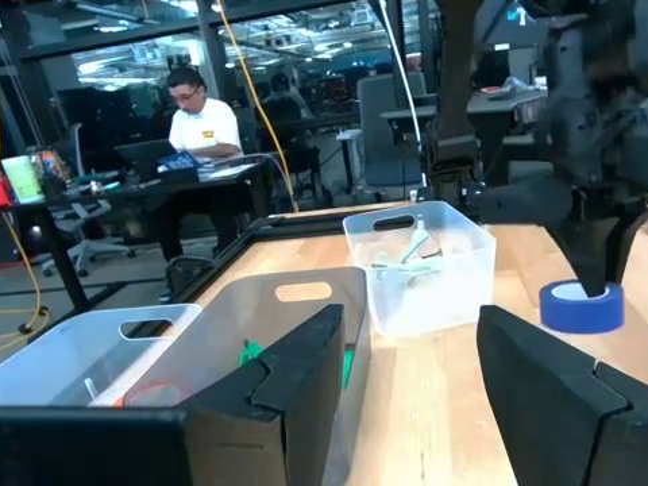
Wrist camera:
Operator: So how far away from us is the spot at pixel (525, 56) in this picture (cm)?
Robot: 129.6
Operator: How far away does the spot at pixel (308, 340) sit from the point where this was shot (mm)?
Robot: 84
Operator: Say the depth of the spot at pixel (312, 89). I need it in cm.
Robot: 348.3
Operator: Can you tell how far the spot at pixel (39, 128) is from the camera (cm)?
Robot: 378.7
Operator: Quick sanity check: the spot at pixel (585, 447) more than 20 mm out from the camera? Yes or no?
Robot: Yes
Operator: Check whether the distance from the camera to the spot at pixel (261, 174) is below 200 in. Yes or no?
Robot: Yes
